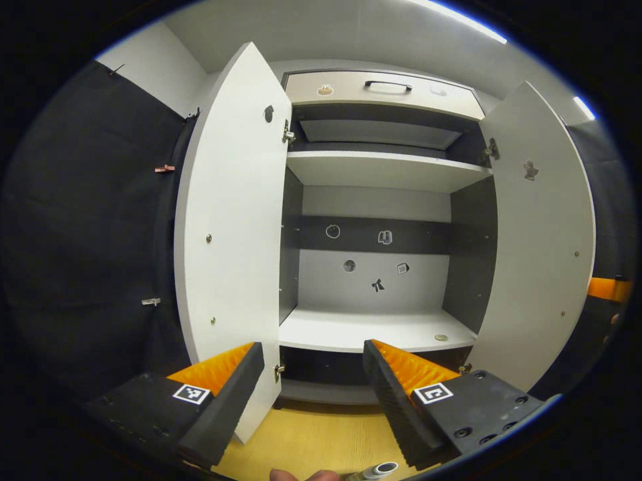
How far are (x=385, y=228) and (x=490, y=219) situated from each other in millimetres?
326

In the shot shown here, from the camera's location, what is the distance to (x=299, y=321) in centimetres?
53.0

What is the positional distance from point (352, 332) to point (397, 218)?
405 mm

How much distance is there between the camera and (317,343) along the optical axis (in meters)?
0.41

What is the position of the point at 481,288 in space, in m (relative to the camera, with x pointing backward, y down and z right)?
(-0.400, 0.129, 0.390)

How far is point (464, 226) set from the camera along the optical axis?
0.52 metres

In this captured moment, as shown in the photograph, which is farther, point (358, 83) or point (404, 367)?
point (358, 83)

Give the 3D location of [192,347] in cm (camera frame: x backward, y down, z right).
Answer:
(-16.0, 12.2, -12.8)

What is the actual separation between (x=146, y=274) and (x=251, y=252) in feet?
2.75

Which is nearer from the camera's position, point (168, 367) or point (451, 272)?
point (451, 272)

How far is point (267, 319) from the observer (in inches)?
13.89

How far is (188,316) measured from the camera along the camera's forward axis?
160 mm

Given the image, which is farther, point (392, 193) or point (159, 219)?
point (159, 219)

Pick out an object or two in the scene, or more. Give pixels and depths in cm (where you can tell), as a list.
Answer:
- light wooden tabletop (315, 444)
- small white-capped bottle (378, 470)
- open pale-grey cabinet (384, 168): 46.2 cm

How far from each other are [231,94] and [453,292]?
739mm

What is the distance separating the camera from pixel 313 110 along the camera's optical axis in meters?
0.43

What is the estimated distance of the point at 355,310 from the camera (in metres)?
0.63

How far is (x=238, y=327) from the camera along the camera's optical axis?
25.1cm
